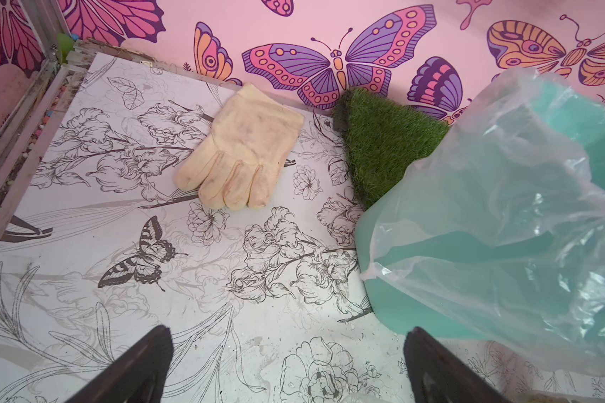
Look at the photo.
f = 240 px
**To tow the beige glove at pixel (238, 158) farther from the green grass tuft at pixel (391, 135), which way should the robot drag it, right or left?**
left

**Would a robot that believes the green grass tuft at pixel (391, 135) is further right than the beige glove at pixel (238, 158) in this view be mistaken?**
no

